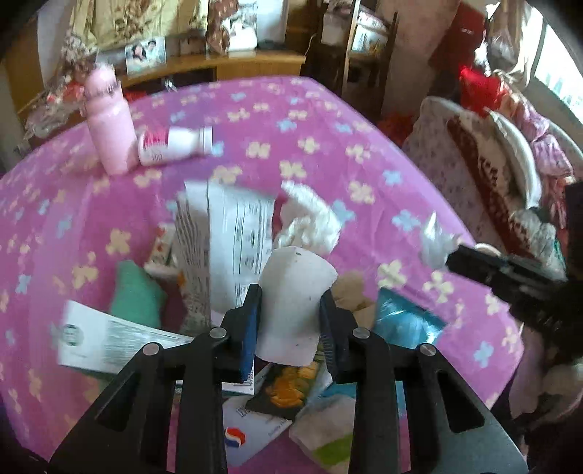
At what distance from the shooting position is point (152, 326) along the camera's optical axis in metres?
0.137

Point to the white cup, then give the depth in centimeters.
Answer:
(295,314), 10.3 centimeters

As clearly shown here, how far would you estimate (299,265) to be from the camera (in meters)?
0.105

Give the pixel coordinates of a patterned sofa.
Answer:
(474, 175)

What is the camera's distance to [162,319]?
16.4 centimetres

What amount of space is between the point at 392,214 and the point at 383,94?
4.652 feet

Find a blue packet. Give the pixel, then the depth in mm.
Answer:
[405, 321], 165 mm

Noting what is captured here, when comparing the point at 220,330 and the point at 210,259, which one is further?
the point at 210,259

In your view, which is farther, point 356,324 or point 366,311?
point 366,311

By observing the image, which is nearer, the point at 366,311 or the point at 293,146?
the point at 366,311

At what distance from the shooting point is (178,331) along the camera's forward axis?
162mm

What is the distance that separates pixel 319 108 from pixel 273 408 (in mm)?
522

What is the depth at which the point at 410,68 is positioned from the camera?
105.4 cm

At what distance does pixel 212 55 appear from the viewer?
966 millimetres

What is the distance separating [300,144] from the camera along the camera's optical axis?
337 millimetres

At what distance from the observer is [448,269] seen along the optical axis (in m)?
0.133

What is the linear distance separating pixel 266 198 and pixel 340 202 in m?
0.129

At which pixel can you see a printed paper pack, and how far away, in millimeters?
(226, 233), 150 millimeters

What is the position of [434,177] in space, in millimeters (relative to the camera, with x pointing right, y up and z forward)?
(632, 264, 803)

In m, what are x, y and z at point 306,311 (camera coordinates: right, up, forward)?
(0.008, -0.036, 0.104)

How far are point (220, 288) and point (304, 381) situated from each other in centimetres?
8.2

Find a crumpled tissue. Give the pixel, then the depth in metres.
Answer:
(310,219), 0.209 metres
